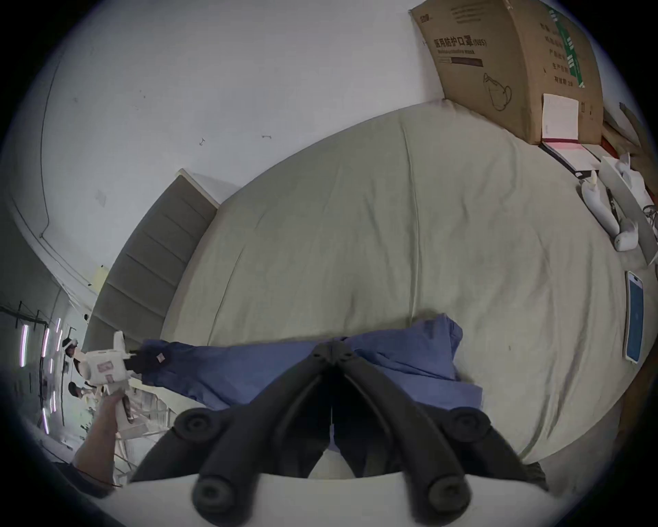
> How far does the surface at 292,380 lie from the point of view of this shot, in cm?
Around 6.7 cm
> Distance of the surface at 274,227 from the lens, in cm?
Around 54.2 cm
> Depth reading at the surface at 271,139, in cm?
Around 86.5 cm
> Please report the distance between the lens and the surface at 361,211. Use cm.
Around 40.0 cm
